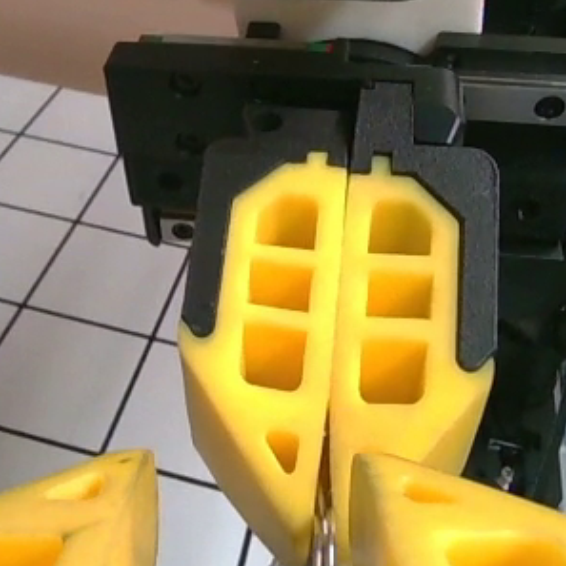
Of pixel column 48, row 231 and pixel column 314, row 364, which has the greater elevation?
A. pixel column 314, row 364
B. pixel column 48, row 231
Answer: A.
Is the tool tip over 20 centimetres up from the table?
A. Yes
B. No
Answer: A.
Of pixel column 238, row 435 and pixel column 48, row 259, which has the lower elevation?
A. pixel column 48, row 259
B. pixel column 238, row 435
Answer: A.
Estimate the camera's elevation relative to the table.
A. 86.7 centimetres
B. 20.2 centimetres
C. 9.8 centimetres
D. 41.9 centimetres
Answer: D.
